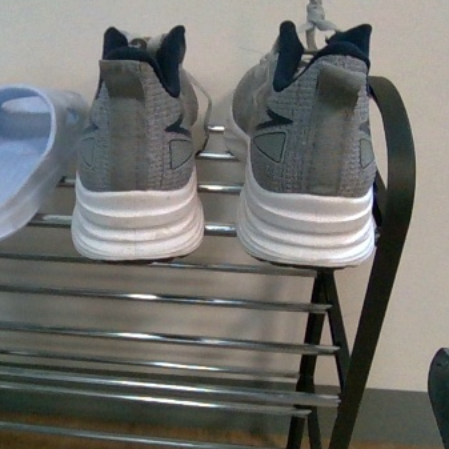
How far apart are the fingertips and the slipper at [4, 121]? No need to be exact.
The fingertips are 36 cm from the slipper at [4, 121].

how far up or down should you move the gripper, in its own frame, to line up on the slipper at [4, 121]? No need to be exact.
The up/down offset of the slipper at [4, 121] from the tool axis, in the end effector's frame, is 6 cm down.

